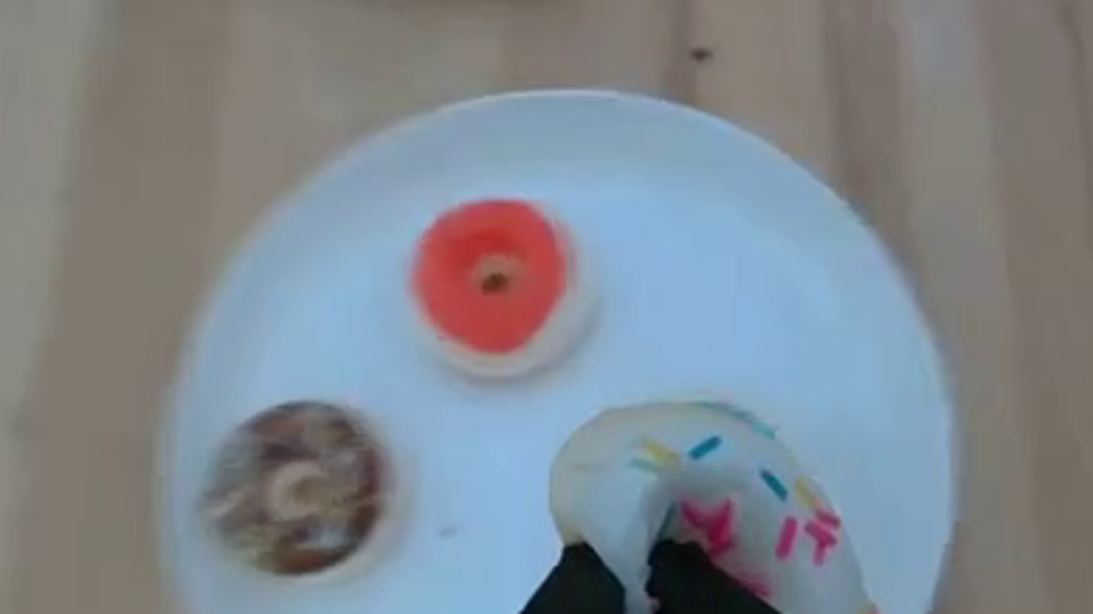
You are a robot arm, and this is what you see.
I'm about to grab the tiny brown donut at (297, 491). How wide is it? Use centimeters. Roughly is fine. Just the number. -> 5
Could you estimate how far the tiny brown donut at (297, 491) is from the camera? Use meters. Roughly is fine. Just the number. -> 0.24
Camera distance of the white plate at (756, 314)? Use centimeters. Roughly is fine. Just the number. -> 26
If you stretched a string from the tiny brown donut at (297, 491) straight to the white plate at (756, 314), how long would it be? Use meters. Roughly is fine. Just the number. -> 0.13
